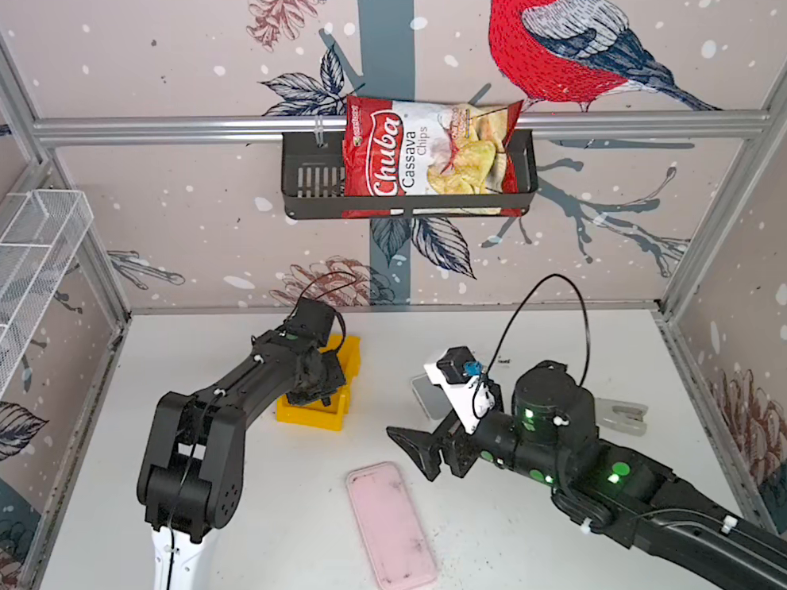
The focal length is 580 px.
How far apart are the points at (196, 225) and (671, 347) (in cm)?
99.1
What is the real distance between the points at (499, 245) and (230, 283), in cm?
56.5
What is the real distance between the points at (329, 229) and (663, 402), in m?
0.713
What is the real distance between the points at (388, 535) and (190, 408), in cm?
41.6
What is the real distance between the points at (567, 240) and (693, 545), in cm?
78.6
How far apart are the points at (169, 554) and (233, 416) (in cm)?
16.1
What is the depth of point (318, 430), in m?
1.018
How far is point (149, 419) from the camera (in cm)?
106.1
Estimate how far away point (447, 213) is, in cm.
91.8
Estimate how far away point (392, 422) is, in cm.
104.5
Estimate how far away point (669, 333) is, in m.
1.231
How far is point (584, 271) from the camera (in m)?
1.218
